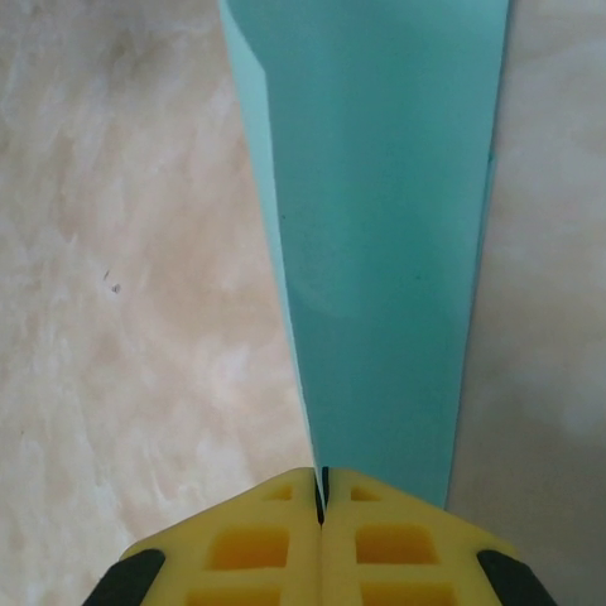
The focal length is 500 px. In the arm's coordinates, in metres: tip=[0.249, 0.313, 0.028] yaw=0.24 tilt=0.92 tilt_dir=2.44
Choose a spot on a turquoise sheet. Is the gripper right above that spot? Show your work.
Turquoise sheet: pixel (369, 95)
Where the gripper would land: (375, 487)
Gap right in the image: about 0.008 m
Gap up in the image: about 0.088 m
Image right, in the arm's axes = (cos(yaw), sin(yaw)) = (cos(0.24), sin(0.24)) = (0.971, 0.238)
Image up, in the arm's axes = (-sin(yaw), cos(yaw)) = (-0.238, 0.971)
Move = gap right * image right + gap up * image up = 0.008 * (0.971, 0.238) + 0.088 * (-0.238, 0.971) = (-0.013, 0.087) m
Target = tip + move = (0.249, 0.313) + (-0.013, 0.087) = (0.236, 0.400) m
Length of the move = sqrt((-0.013)^2 + 0.087^2) = 0.088 m
Lined up (within 0.02 m)? 0.088 >= 0.02, so no
